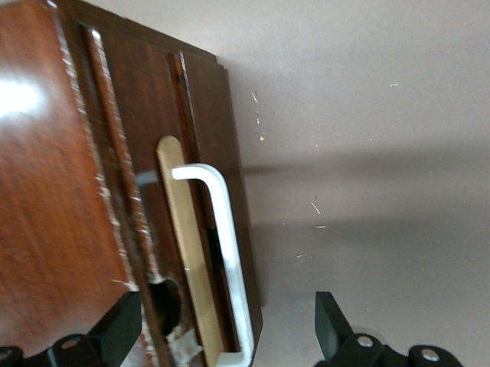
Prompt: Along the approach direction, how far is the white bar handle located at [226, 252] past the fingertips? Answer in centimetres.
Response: about 4 centimeters

